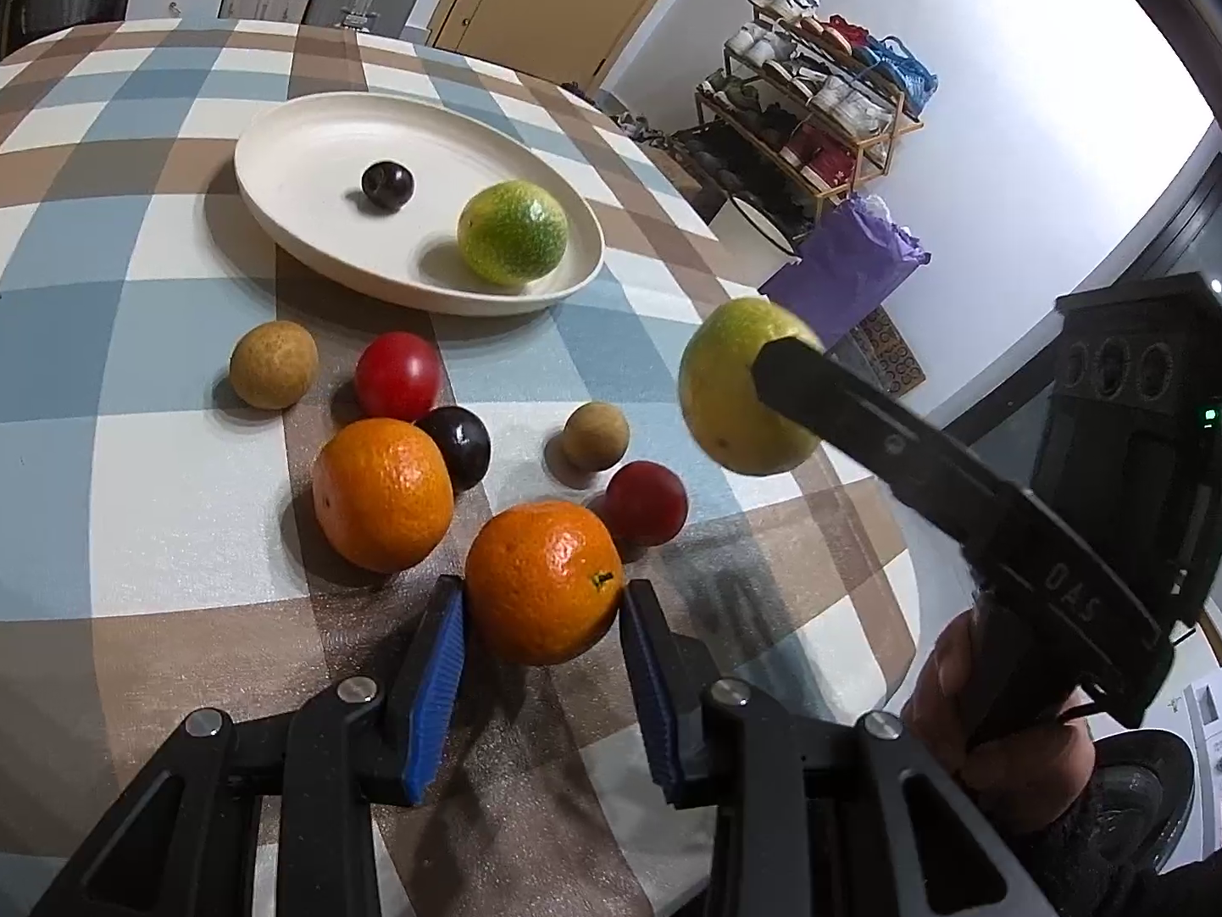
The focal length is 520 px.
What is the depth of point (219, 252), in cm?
22.3
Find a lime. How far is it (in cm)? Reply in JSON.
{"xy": [513, 229], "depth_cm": 26.1}
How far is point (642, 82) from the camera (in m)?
2.778
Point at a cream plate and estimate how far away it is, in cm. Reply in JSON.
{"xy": [302, 160], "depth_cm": 28.2}
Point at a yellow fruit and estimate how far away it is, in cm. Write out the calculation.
Location: (598, 428)
Opposite edges: (595, 402), (595, 471)
Size in pixels = 471 - 402 = 69 px
Actual size ≈ 3.4 cm
Distance = focal length · actual size / size in pixels = 520 · 3.4 / 69 = 25.6 cm
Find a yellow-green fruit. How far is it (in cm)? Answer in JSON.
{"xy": [273, 367], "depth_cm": 17.6}
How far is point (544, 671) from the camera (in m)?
0.197
